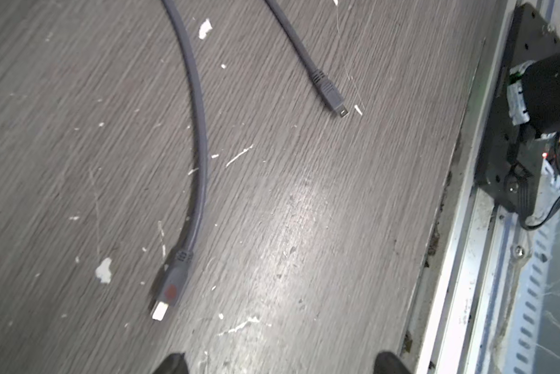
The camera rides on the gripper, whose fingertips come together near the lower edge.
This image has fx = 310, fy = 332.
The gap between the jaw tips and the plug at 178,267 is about 8.4 cm.
